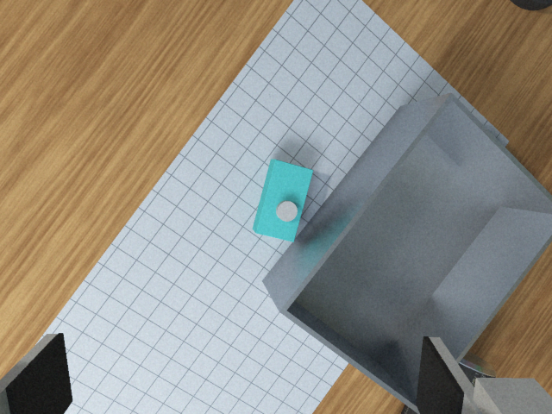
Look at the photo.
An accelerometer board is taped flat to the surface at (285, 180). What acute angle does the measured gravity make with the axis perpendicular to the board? 0°
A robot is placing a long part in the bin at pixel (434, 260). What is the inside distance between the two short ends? 22 cm
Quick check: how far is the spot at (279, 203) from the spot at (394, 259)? 15 cm
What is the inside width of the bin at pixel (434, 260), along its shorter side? 16 cm
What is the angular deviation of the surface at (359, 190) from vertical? 0°
